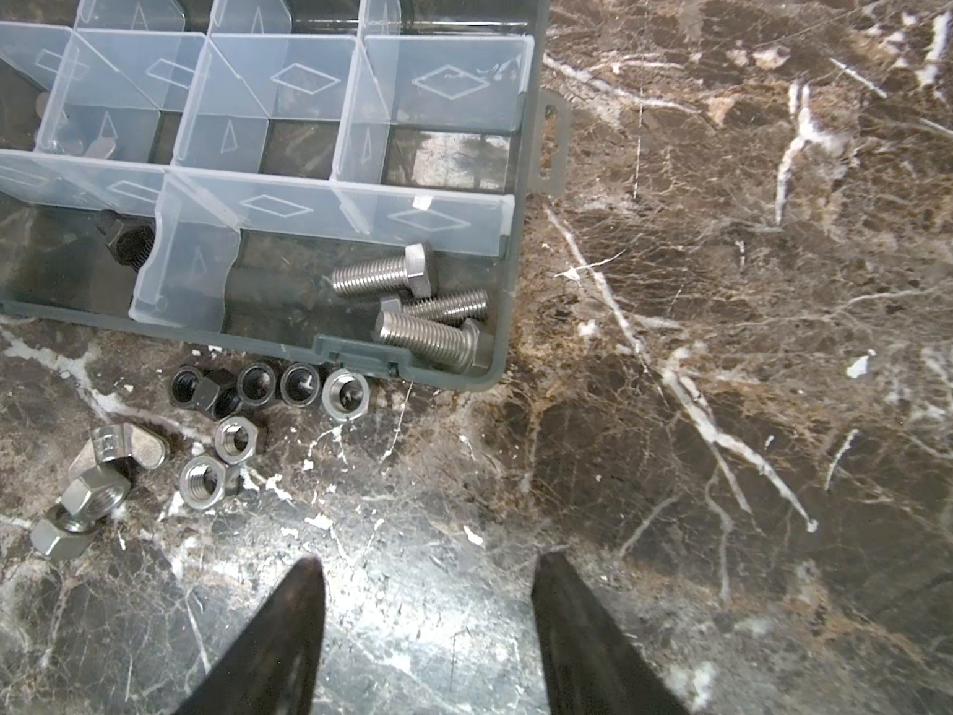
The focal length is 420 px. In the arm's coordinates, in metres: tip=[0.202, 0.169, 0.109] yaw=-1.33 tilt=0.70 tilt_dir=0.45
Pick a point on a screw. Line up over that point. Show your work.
Screw: at (400, 272)
Spot straight below the gripper: (463, 504)
Offset right in the picture ≈ -0.025 m
Offset up in the picture ≈ 0.099 m
Picture right, in the arm's axes = (cos(yaw), sin(yaw)) = (cos(-1.33), sin(-1.33)) = (0.238, -0.971)
Picture up, in the arm's axes = (-sin(yaw), cos(yaw)) = (0.971, 0.238)
Move = offset right * picture right + offset up * picture up = -0.025 * (0.238, -0.971) + 0.099 * (0.971, 0.238) = (0.090, 0.048) m
Goal = tip + move = (0.202, 0.169) + (0.090, 0.048) = (0.292, 0.217) m
Distance to move = sqrt(0.090^2 + 0.048^2) = 0.102 m
Lined up before the move (within 0.02 m)? 0.102 >= 0.02, so no
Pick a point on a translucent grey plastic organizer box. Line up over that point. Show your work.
Translucent grey plastic organizer box: at (309, 115)
Spot straight below the gripper: (463, 504)
Offset right in the picture ≈ -0.081 m
Offset up in the picture ≈ 0.192 m
Picture right, in the arm's axes = (cos(yaw), sin(yaw)) = (cos(-1.33), sin(-1.33)) = (0.238, -0.971)
Picture up, in the arm's axes = (-sin(yaw), cos(yaw)) = (0.971, 0.238)
Move = offset right * picture right + offset up * picture up = -0.081 * (0.238, -0.971) + 0.192 * (0.971, 0.238) = (0.167, 0.124) m
Goal = tip + move = (0.202, 0.169) + (0.167, 0.124) = (0.369, 0.293) m
Distance to move = sqrt(0.167^2 + 0.124^2) = 0.208 m
Lined up before the move (within 0.02 m)? 0.208 >= 0.02, so no
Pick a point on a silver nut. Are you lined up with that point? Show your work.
Silver nut: at (99, 489)
Spot straight below the gripper: (463, 504)
Offset right in the picture ≈ -0.169 m
Offset up in the picture ≈ 0.007 m
Picture right, in the arm's axes = (cos(yaw), sin(yaw)) = (cos(-1.33), sin(-1.33)) = (0.238, -0.971)
Picture up, in the arm's axes = (-sin(yaw), cos(yaw)) = (0.971, 0.238)
Move = offset right * picture right + offset up * picture up = -0.169 * (0.238, -0.971) + 0.007 * (0.971, 0.238) = (-0.033, 0.166) m
Goal = tip + move = (0.202, 0.169) + (-0.033, 0.166) = (0.169, 0.335) m
Distance to move = sqrt((-0.033)^2 + 0.166^2) = 0.169 m
Lined up (within 0.02 m)? 0.169 >= 0.02, so no
